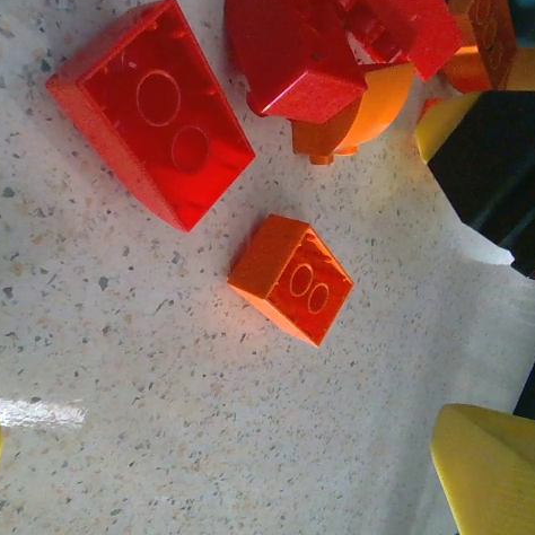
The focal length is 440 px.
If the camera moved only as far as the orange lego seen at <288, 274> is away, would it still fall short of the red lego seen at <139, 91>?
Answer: no
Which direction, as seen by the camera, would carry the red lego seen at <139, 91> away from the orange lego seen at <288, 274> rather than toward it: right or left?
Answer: left
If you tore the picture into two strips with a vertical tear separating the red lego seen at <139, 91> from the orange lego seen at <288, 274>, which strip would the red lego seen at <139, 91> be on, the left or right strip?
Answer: left
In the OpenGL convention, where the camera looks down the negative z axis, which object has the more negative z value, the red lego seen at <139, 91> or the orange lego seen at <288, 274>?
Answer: the orange lego
